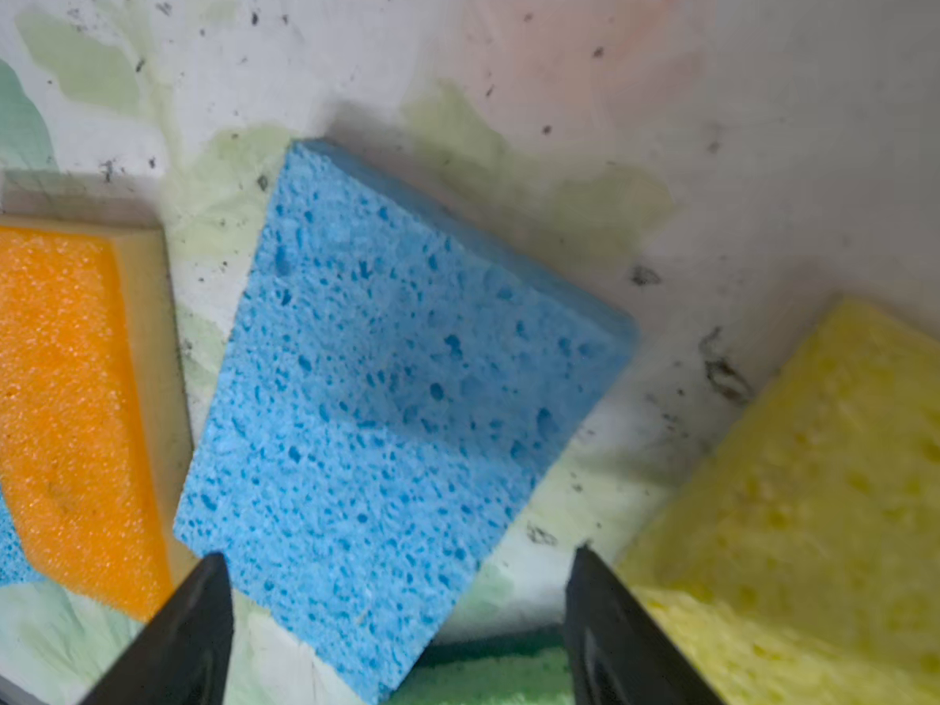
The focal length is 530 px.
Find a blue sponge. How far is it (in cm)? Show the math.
Location: (421, 365)
Edges: (235, 323), (512, 519)
Size in pixels = sqrt((512 - 235)**2 + (519 - 323)**2) = 339 px
Real size ~ 7.3 cm
Distance = focal length * real size / size in pixels = 530 * 7.3 / 339 = 11.4 cm
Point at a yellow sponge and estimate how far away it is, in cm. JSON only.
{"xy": [911, 553], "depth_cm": 7.9}
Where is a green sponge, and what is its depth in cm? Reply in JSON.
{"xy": [516, 688], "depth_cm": 11.9}
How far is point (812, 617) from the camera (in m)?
0.088
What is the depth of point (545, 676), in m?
0.117
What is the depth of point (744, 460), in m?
0.088
